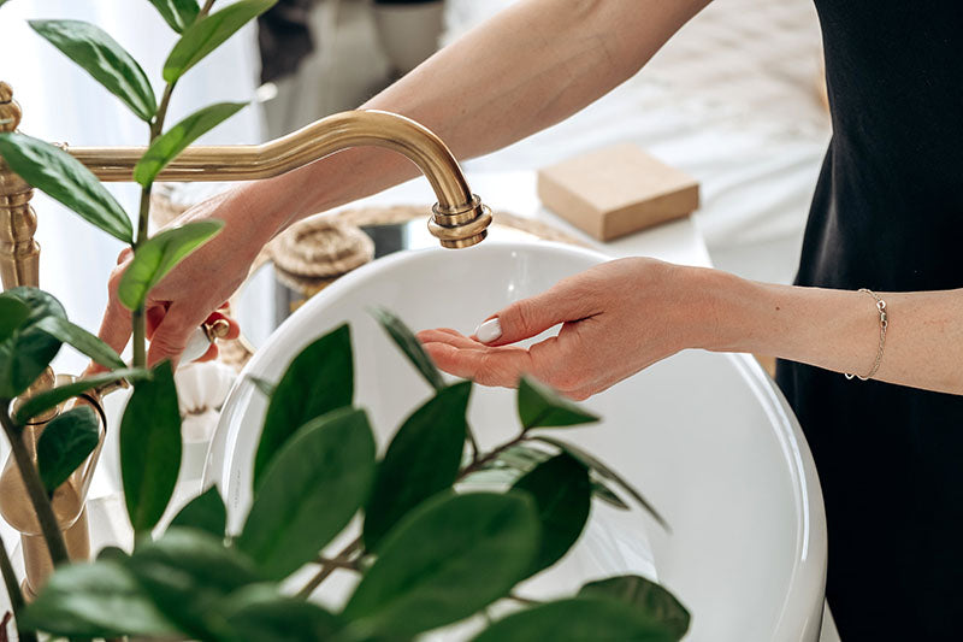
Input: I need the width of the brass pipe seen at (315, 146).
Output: 0.8 inches
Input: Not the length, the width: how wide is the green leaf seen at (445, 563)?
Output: 1.6 inches
